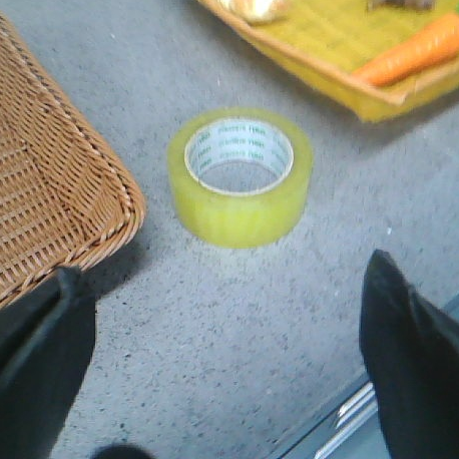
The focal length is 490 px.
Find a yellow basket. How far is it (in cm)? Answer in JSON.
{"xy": [330, 35], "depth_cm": 53.4}
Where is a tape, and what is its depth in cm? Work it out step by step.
Location: (238, 218)
Opposite edges: (169, 177), (309, 177)
Size in the image = 309 − 169 = 140 px
True size ≈ 10.1 cm
Depth = focal length × true size / size in the image = 490 × 10.1 / 140 = 35.4 cm
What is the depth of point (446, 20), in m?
0.474
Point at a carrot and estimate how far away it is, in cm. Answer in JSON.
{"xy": [443, 38], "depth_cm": 46.2}
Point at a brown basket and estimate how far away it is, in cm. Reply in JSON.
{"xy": [26, 193], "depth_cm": 38.8}
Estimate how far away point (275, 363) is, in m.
0.316
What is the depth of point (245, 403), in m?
0.301
